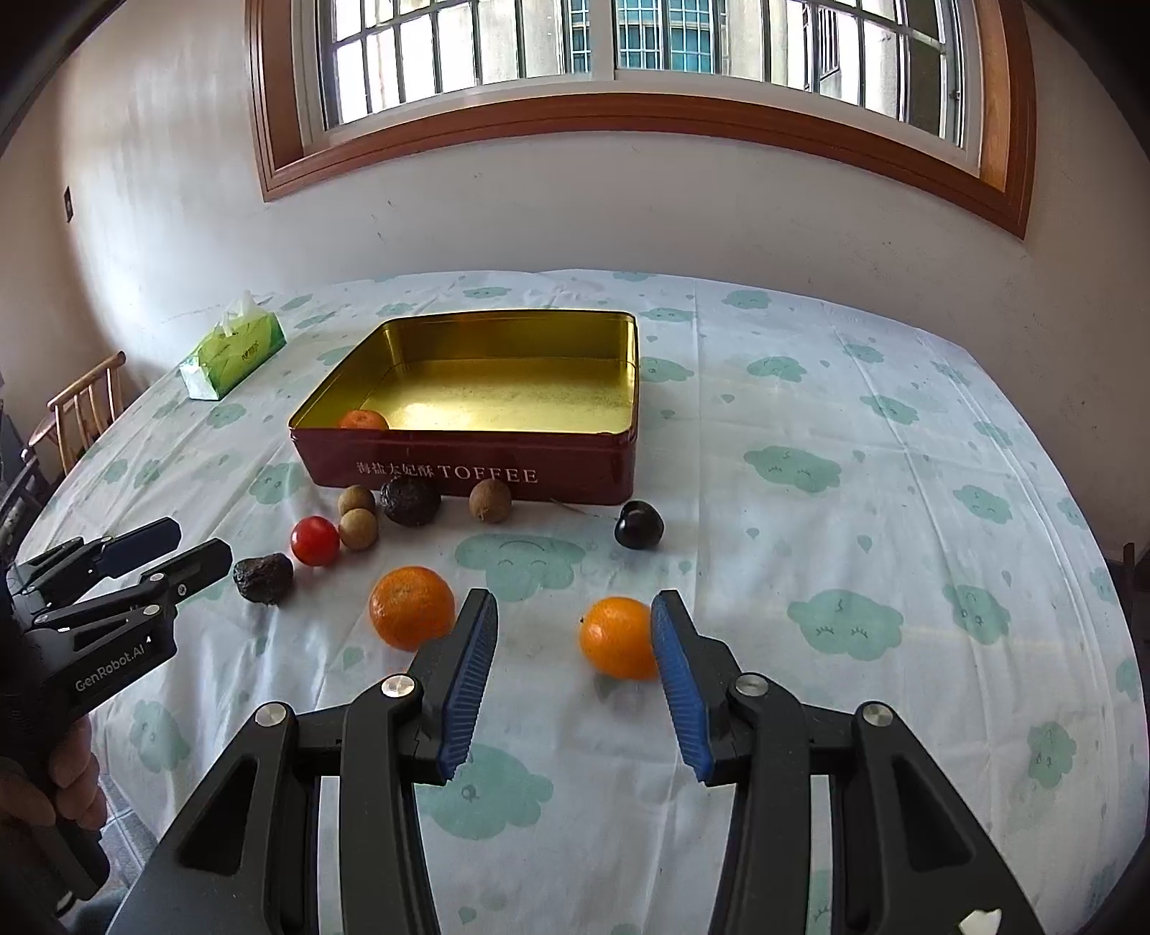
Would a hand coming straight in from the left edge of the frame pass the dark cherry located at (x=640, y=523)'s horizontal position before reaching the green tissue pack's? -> No.
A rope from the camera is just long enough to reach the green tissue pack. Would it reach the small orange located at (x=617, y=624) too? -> Yes.
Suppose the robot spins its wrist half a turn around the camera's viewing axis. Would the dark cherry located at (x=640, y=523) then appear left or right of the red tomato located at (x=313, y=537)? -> Left.
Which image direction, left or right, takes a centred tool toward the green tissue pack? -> Left.
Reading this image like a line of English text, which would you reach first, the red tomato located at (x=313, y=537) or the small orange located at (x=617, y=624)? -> The red tomato.
